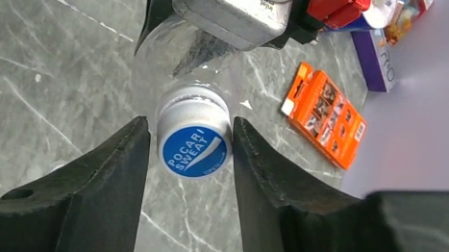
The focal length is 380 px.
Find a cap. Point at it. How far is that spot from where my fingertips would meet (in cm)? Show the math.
Where the fingertips would meet: pixel (188, 126), depth ≈ 14.9 cm
Cap: pixel (193, 124), depth ≈ 13.9 cm
Forward = object depth - fingertip depth = 13.9 - 14.9 = -1.0 cm
Right of the fingertips ≈ 0.2 cm
Down from the fingertips ≈ -0.2 cm
Straight-line distance = sqrt(forward^2 + right^2 + down^2) = sqrt((-1.0)^2 + 0.2^2 + (-0.2)^2) = 1.0 cm
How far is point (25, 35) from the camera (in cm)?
38.5
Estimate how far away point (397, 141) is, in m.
0.687
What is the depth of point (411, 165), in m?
0.653
